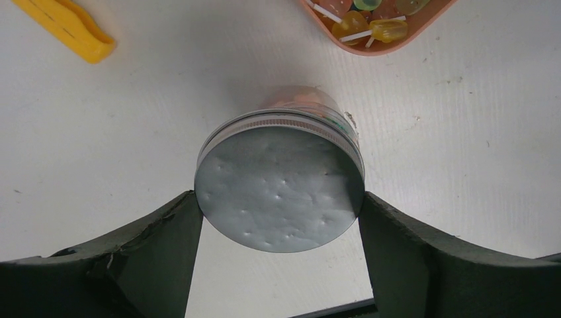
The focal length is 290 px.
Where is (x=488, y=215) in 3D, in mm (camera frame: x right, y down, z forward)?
(209, 55, 291)

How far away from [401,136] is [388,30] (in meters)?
0.101

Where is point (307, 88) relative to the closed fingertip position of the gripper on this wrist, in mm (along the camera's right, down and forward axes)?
(19, -76, 79)

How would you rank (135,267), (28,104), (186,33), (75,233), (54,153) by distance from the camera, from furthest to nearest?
(75,233) > (54,153) > (28,104) > (186,33) > (135,267)

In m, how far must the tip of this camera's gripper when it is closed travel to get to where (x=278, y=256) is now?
0.186

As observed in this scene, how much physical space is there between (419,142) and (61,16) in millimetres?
282

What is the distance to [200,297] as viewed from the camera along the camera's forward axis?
1.132 feet

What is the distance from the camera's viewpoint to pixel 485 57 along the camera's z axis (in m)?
0.218

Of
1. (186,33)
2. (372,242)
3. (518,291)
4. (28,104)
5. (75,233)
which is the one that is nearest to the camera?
(518,291)

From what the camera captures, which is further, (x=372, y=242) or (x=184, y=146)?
(x=184, y=146)

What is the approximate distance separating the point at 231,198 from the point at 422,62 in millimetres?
182

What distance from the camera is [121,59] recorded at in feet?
0.708

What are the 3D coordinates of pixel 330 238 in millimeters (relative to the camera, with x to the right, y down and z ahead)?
(23, 38, 143)

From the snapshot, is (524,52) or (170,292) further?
(524,52)

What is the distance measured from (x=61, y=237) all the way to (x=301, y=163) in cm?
31.0

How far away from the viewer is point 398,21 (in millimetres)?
179

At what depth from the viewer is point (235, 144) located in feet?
0.403

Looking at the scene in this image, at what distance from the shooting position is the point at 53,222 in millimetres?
289

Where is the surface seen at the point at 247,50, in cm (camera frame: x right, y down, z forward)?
(-2.8, -8.3, 21.5)

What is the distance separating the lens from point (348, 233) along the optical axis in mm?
300

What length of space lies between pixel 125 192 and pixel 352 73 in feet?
0.764

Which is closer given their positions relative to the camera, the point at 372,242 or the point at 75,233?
the point at 372,242

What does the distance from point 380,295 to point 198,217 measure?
8.5 cm

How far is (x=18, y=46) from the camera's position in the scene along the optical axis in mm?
211

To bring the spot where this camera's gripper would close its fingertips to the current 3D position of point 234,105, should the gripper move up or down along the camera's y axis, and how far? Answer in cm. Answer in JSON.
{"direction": "up", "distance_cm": 6.4}

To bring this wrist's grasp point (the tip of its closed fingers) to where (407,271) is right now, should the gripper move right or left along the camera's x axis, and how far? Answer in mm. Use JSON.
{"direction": "right", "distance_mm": 38}

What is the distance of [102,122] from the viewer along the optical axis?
240 mm
